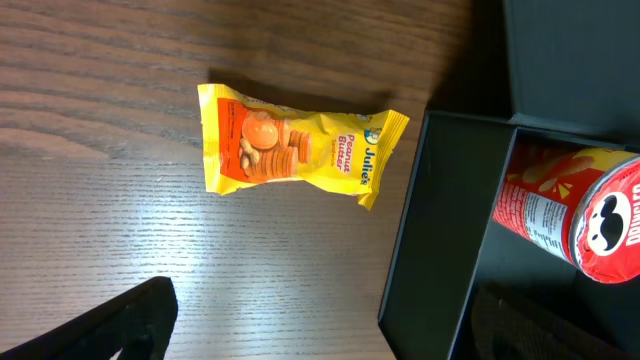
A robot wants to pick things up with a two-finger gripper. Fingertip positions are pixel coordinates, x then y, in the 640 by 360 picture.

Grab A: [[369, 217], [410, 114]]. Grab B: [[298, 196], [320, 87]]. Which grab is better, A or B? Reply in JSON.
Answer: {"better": "B", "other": "slips"}

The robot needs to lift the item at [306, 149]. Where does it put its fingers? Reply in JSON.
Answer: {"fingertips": [[294, 191], [309, 92]]}

